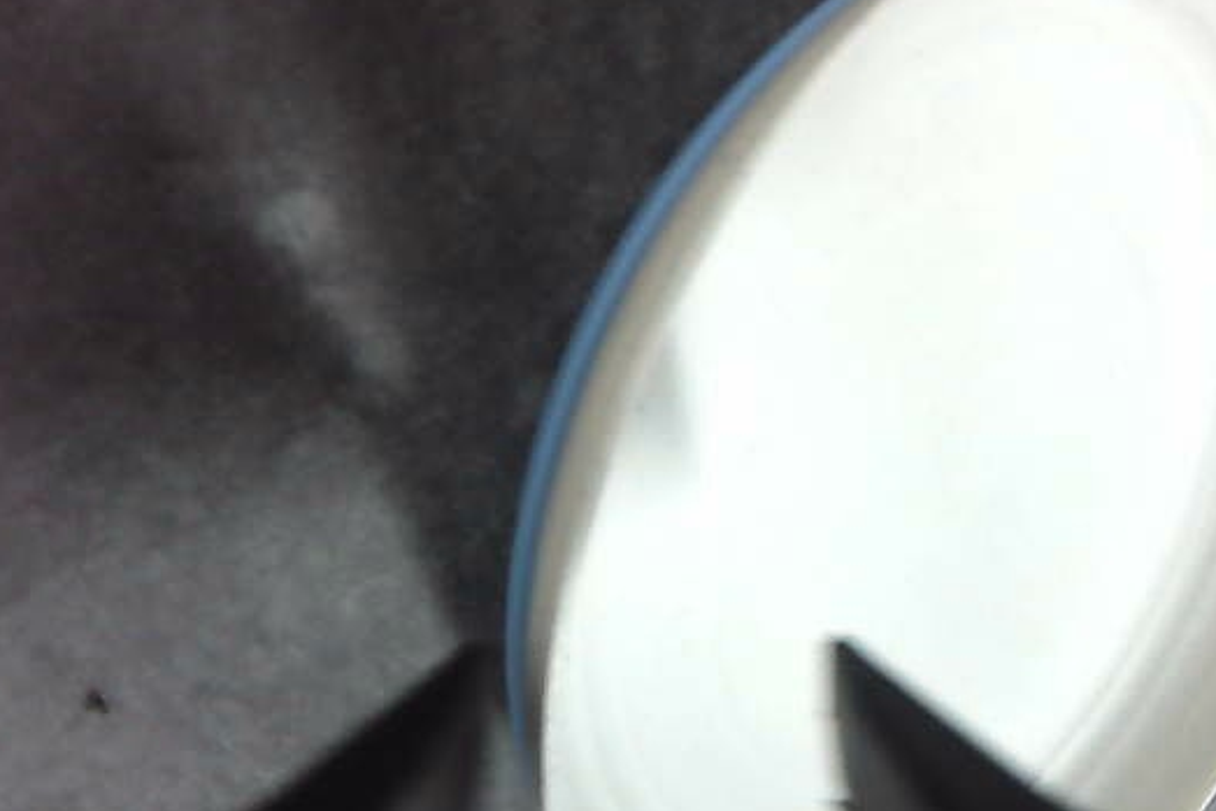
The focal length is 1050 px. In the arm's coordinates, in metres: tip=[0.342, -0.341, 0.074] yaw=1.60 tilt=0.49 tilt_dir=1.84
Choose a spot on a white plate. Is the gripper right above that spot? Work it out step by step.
White plate: pixel (977, 363)
Spot straight below the gripper: (563, 575)
Error right in the picture: about 0.082 m
Error up in the picture: about 0.023 m
Picture right, in the arm's axes = (cos(yaw), sin(yaw)) = (cos(1.60), sin(1.60)) = (-0.029, 1.000)
Picture up, in the arm's axes = (-sin(yaw), cos(yaw)) = (-1.000, -0.029)
Move = error right * picture right + error up * picture up = 0.082 * (-0.029, 1.000) + 0.023 * (-1.000, -0.029) = (-0.025, 0.081) m
Target = tip + move = (0.342, -0.341) + (-0.025, 0.081) = (0.317, -0.260) m
Length of the move = sqrt((-0.025)^2 + 0.081^2) = 0.085 m
Lined up (within 0.02 m)? 0.085 >= 0.02, so no
